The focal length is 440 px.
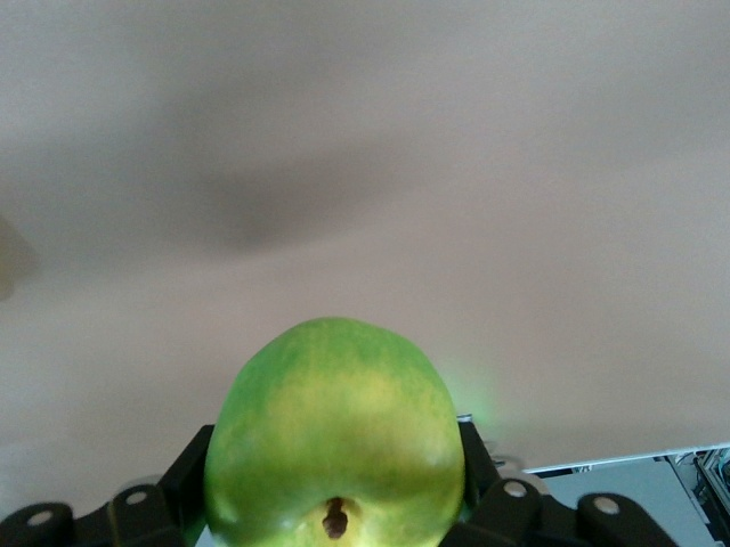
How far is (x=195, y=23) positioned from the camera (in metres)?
0.28

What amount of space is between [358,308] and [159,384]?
0.28 m

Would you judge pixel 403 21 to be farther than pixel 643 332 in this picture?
No

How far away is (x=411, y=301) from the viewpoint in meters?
0.45

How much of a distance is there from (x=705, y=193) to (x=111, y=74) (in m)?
0.48

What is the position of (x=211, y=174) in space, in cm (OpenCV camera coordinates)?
(-12.4, -8.0, 35.0)

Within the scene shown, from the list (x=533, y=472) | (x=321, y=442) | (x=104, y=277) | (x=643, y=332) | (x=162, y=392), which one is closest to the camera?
(x=321, y=442)

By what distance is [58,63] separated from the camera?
11.48 inches

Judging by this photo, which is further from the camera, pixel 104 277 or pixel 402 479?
pixel 104 277

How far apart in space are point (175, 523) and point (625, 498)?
107 mm

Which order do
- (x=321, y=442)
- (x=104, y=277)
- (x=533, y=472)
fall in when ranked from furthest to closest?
(x=533, y=472), (x=104, y=277), (x=321, y=442)

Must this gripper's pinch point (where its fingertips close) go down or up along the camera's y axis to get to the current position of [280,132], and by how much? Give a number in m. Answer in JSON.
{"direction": "up", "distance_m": 0.166}

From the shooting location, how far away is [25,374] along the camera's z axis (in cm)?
51.2

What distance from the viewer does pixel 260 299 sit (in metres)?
0.44

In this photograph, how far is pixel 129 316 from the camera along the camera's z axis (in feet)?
1.49

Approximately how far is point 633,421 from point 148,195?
27.08 inches

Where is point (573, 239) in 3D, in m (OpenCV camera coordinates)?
(0.190, -0.033, 0.406)

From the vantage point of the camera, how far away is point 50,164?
1.113 ft

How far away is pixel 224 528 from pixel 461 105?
299 millimetres

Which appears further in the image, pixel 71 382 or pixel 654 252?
pixel 71 382

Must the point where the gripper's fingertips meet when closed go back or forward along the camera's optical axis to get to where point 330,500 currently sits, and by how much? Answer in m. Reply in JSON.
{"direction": "back", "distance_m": 0.051}

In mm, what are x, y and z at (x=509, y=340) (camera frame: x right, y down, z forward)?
(161, 74, 500)

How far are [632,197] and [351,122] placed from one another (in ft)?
0.82

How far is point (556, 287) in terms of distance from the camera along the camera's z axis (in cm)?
44.6

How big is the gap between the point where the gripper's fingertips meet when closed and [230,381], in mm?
407

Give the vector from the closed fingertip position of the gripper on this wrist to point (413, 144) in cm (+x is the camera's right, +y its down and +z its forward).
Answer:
(4.6, -16.0, 17.4)

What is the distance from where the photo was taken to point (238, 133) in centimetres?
32.8
